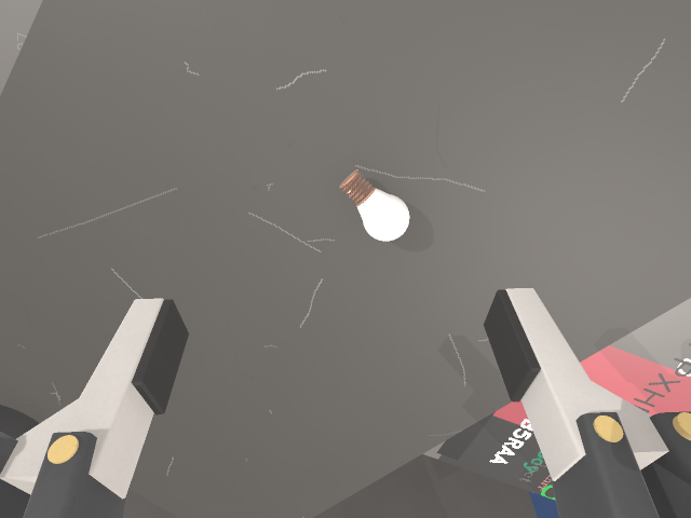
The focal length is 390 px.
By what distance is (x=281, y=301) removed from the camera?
0.723 ft

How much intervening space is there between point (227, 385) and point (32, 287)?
13.0 centimetres

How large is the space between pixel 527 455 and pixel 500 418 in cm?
3.9

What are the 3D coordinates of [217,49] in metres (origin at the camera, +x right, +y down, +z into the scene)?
(-0.055, -0.091, 0.168)

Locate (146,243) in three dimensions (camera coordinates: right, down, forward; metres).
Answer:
(-0.109, -0.009, 0.213)

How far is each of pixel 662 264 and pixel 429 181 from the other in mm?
122

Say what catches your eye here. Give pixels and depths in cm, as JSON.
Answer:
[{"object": "bulb", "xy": [377, 208], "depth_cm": 17.2}]

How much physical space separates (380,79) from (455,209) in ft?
0.226

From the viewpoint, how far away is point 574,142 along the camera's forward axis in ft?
0.557

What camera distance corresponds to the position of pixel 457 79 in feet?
0.537

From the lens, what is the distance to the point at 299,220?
198 mm

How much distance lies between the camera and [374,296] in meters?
0.213

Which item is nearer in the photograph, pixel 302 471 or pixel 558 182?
pixel 558 182

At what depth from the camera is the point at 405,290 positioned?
21.0 cm

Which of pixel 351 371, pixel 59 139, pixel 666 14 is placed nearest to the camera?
pixel 666 14

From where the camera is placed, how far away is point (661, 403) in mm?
226

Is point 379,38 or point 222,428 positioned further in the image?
point 222,428

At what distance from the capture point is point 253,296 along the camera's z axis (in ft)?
0.724
